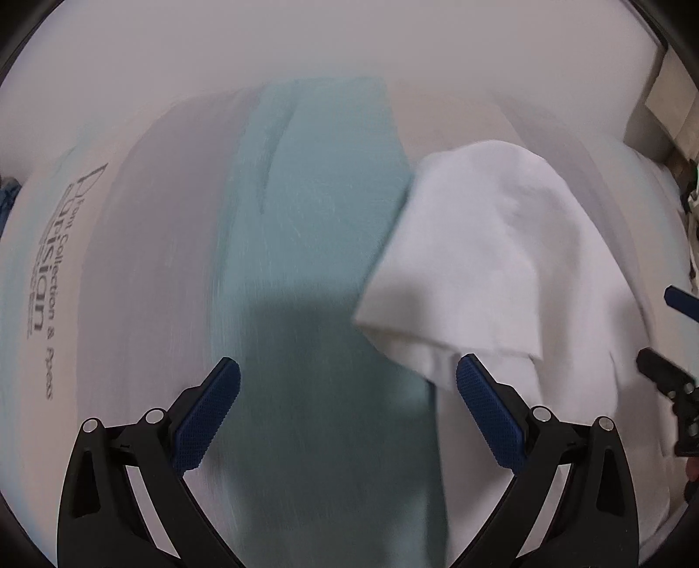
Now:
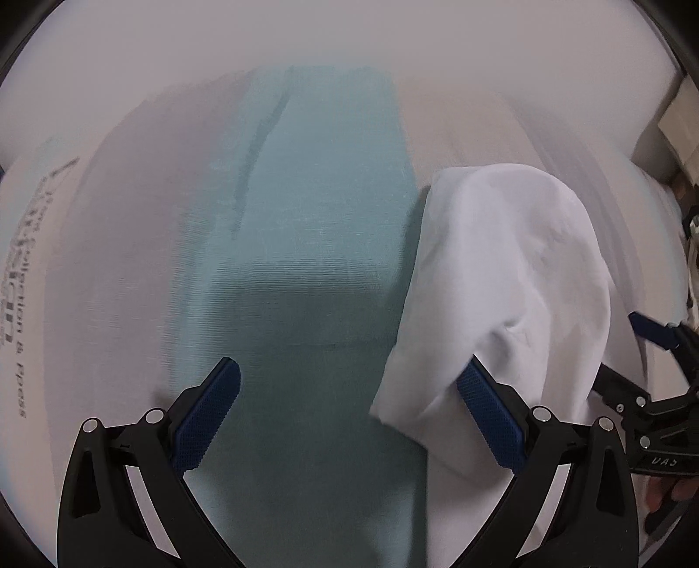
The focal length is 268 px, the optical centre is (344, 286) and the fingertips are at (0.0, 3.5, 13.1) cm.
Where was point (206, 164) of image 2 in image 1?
[227, 168]
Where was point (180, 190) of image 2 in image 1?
[206, 191]
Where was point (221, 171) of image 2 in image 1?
[240, 173]
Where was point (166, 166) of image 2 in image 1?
[192, 172]
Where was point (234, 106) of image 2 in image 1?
[249, 117]
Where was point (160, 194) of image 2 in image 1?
[188, 195]
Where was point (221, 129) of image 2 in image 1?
[239, 138]
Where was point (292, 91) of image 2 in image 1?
[299, 100]
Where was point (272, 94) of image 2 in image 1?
[281, 104]
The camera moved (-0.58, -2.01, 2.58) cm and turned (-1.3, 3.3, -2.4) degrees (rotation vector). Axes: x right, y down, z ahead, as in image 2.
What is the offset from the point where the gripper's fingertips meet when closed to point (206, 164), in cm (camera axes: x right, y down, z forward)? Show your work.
Match in image 1: (227, 168)
Lens distortion: too large to triangulate
Depth ≈ 14.9 cm
Right of the camera ≈ -9.3 cm
Down from the camera ≈ -8.2 cm
Offset = (right, down, depth) − fingertips = (-9.3, -8.2, 14.9) − (0.0, 3.5, 13.1) = (-9.3, -11.7, 1.8) cm
Would the fingertips close on that exact spot? no
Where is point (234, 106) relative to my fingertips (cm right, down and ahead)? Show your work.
Match in image 1: (249, 117)
Lens distortion: too large to triangulate
Depth ≈ 17.5 cm
Right of the camera ≈ -9.3 cm
Down from the camera ≈ -15.2 cm
Offset = (right, down, depth) − fingertips = (-9.3, -15.2, 17.5) − (0.0, 3.5, 13.1) = (-9.3, -18.7, 4.4) cm
Would the fingertips close on that exact spot? no
